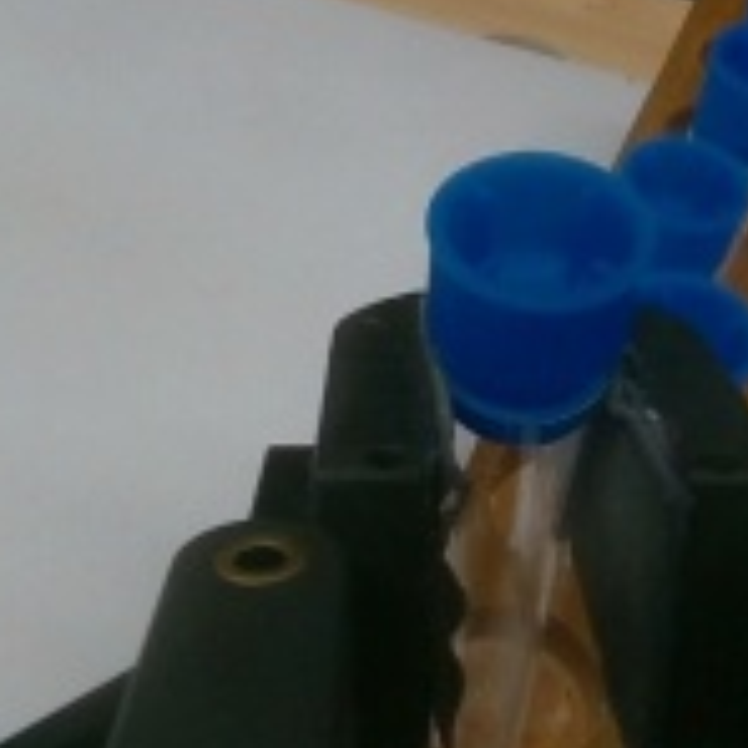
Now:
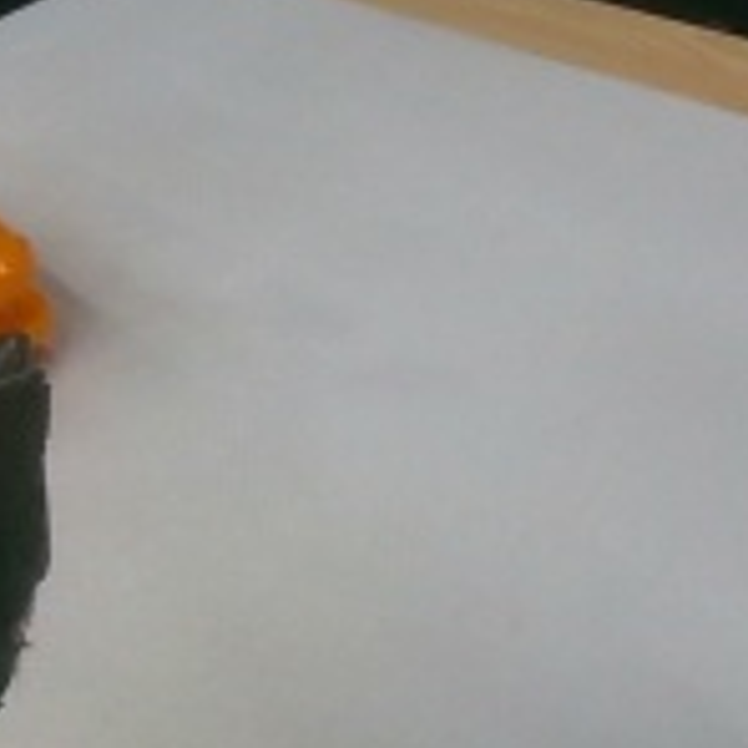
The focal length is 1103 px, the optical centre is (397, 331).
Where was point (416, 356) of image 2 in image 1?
out of view
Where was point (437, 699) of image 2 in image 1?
out of view
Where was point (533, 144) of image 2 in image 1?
out of view
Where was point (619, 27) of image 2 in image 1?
out of view
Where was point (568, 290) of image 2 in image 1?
out of view
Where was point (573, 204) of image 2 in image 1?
out of view
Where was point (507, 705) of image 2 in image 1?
out of view
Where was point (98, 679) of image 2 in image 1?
out of view
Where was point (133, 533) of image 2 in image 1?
out of view
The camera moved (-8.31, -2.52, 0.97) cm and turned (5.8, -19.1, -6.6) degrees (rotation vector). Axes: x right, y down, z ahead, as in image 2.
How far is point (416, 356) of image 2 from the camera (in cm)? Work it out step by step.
In image 1: out of view, so can't triangulate
Depth by eye ≈ 35.4 cm
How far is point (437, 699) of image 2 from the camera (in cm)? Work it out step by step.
In image 1: out of view, so can't triangulate
Depth by eye ≈ 25.9 cm
